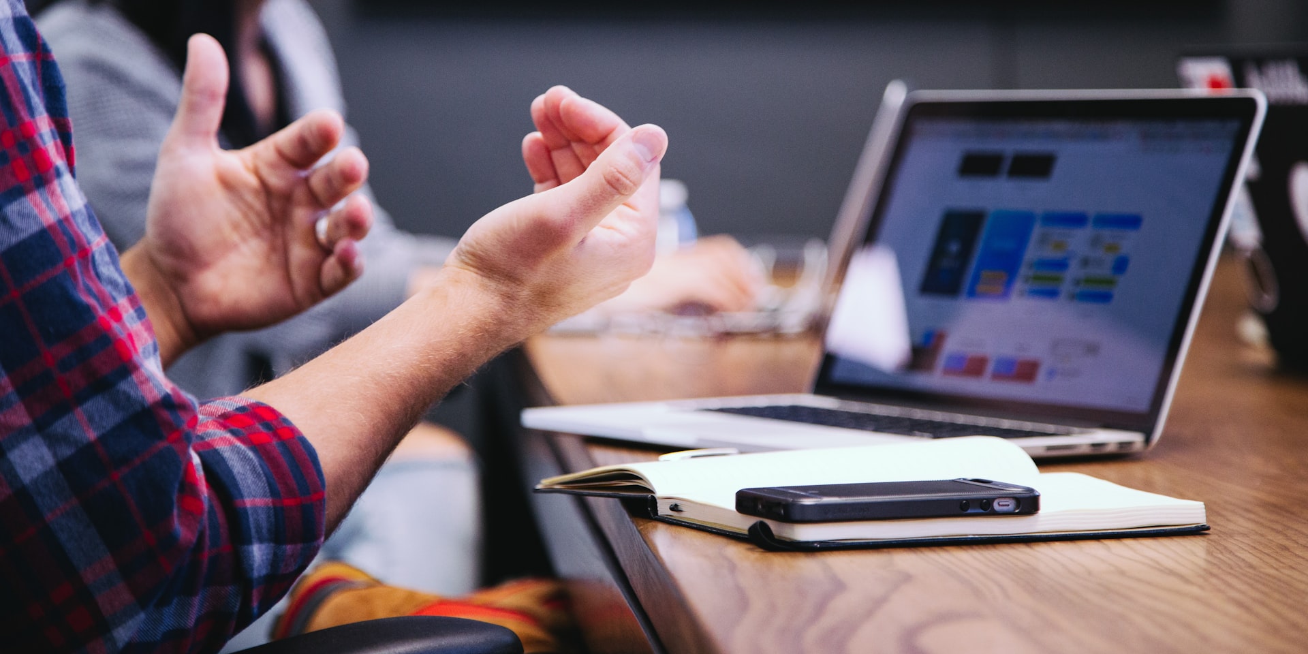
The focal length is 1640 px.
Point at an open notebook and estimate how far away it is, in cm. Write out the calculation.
Location: (887, 462)
Edges: (541, 483), (1201, 509)
Size in the image = sqrt((1201 - 541)^2 + (509 - 483)^2) = 661 px
Real size ≈ 24.4 cm
Depth = focal length * real size / size in the image = 1640 * 24.4 / 661 = 60.5 cm
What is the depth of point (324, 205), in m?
0.868
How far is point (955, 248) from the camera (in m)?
0.860
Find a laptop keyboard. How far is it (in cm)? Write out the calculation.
Location: (874, 423)
Edges: (704, 409), (1054, 433)
Size in the image = sqrt((1054 - 704)^2 + (433 - 409)^2) = 351 px
Real size ≈ 16.6 cm
Depth = focal length * real size / size in the image = 1640 * 16.6 / 351 = 77.6 cm
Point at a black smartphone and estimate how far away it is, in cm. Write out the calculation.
Location: (888, 500)
Edges: (736, 503), (1037, 497)
Size in the image = sqrt((1037 - 736)^2 + (503 - 497)^2) = 301 px
Real size ≈ 10.5 cm
Depth = focal length * real size / size in the image = 1640 * 10.5 / 301 = 57.2 cm
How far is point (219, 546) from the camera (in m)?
0.593
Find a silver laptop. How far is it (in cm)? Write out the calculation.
Location: (1003, 278)
Edges: (527, 425), (1259, 122)
Size in the image = sqrt((1259 - 527)^2 + (425 - 122)^2) = 792 px
Real size ≈ 39.1 cm
Depth = focal length * real size / size in the image = 1640 * 39.1 / 792 = 81.0 cm
